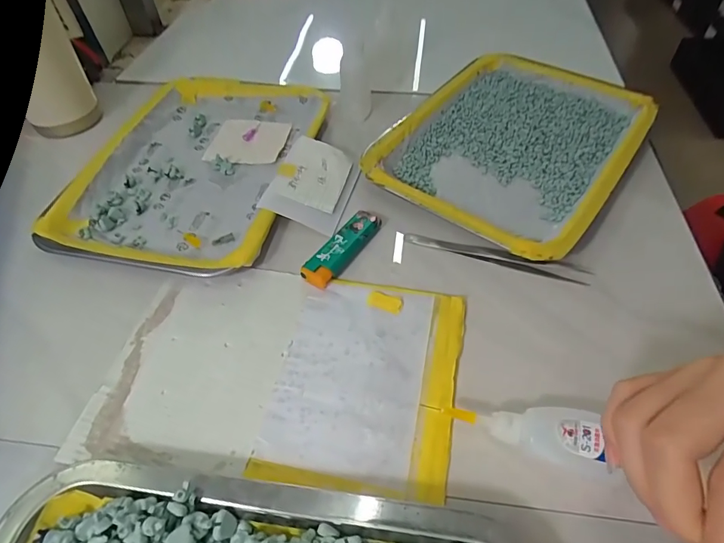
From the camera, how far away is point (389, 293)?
1.025 feet

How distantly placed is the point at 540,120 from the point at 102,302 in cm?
41.4

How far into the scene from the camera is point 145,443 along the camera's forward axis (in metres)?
0.255

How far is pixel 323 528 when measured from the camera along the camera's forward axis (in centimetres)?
21.1

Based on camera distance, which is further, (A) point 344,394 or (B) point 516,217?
(B) point 516,217

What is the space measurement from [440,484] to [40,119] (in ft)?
1.663

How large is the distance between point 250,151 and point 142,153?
0.108m

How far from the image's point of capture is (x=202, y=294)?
32.2 centimetres

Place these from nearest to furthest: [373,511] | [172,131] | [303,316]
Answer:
[373,511], [303,316], [172,131]

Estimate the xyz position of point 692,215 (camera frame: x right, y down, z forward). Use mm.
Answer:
(615, -105, 827)

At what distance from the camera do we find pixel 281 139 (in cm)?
43.6

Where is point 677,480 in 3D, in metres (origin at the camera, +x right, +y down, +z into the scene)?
(0.110, 0.073, 0.155)

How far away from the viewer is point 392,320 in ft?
0.980

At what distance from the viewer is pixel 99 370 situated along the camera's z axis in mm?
286

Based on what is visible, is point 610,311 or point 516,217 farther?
point 516,217

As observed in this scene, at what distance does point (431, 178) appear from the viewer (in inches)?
15.39

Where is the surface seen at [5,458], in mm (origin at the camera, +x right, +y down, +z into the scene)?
(-204, 107, 255)

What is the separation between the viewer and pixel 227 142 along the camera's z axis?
431 millimetres

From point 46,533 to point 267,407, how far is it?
11.6 centimetres

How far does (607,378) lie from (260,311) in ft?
0.747

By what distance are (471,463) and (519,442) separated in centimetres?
2.8

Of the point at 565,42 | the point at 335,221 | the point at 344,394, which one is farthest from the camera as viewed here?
the point at 565,42

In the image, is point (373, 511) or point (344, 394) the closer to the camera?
point (373, 511)
